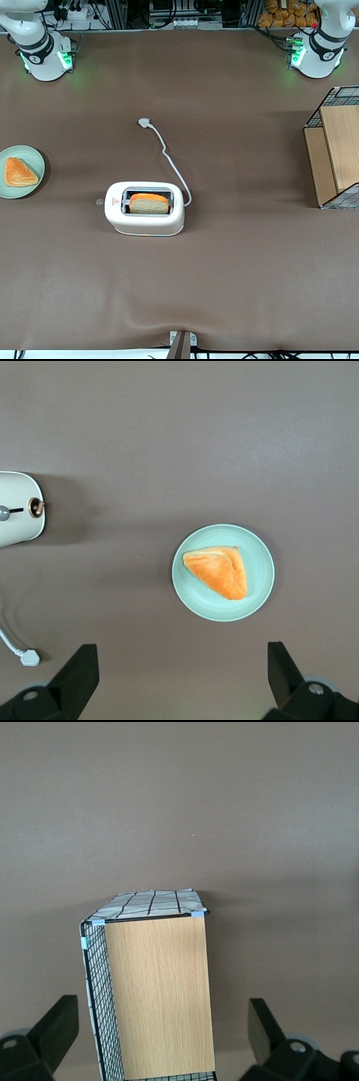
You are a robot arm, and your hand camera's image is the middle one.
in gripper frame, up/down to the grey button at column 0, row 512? Up by 6.0 centimetres
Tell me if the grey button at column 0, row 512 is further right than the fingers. No
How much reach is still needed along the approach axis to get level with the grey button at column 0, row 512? 29.8 centimetres
